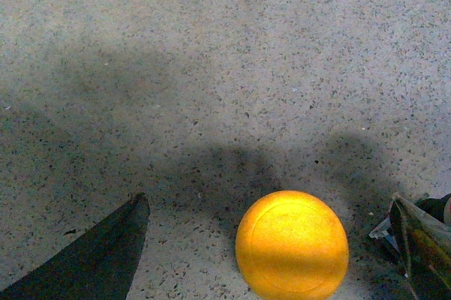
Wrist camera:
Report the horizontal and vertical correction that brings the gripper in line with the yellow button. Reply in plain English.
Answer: Needs 8 millimetres right and 9 millimetres down to point at the yellow button.
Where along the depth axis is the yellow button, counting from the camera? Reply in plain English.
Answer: It's about 98 millimetres away.
